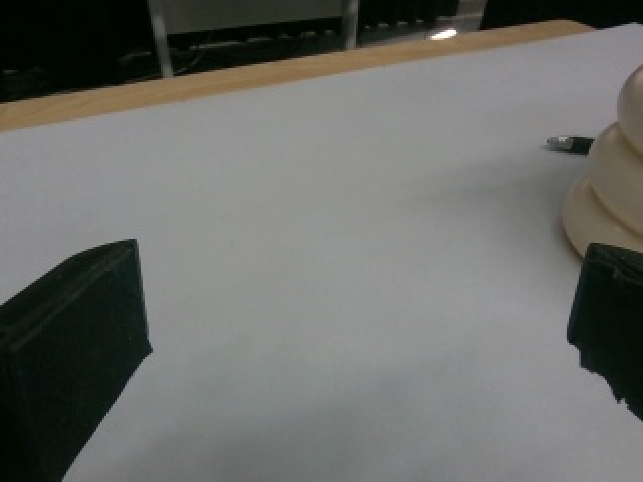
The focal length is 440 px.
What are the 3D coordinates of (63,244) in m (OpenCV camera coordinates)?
(-0.141, 0.002, 0.235)

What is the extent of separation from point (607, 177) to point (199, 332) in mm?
212

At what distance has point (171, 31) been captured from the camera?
1.544 m

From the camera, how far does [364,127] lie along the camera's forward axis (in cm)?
34.3

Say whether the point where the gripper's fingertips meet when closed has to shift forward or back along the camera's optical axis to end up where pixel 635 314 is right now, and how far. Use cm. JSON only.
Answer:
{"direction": "back", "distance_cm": 4.5}

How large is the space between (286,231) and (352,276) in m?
0.049

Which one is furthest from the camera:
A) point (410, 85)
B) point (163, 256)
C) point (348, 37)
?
point (348, 37)

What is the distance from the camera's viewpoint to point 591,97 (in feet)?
1.329

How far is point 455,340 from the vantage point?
0.202 meters

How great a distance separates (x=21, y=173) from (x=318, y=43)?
2.031m

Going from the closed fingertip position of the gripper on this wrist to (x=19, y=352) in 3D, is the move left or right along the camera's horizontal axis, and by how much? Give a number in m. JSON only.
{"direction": "left", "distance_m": 0.047}

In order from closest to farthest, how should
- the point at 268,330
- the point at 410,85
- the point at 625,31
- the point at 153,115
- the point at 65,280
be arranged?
1. the point at 65,280
2. the point at 268,330
3. the point at 153,115
4. the point at 410,85
5. the point at 625,31

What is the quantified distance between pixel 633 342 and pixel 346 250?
177mm

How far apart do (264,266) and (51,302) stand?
16.8cm

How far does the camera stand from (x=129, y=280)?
0.257ft

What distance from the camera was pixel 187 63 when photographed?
1.832 metres

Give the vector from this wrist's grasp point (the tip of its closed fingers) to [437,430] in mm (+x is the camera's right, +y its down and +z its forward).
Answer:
(37, 67, 57)

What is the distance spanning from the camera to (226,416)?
17.1cm

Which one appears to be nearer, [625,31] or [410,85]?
[410,85]

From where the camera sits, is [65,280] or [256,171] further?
[256,171]

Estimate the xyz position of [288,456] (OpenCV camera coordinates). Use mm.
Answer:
(-12, 80, 161)

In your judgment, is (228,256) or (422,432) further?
(228,256)

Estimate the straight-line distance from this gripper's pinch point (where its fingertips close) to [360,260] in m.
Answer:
0.125

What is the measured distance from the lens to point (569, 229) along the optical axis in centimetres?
24.5

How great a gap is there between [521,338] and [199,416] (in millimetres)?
148

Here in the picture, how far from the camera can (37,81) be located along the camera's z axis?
5.458 feet

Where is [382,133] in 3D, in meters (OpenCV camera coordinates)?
(0.047, -0.083, 0.337)
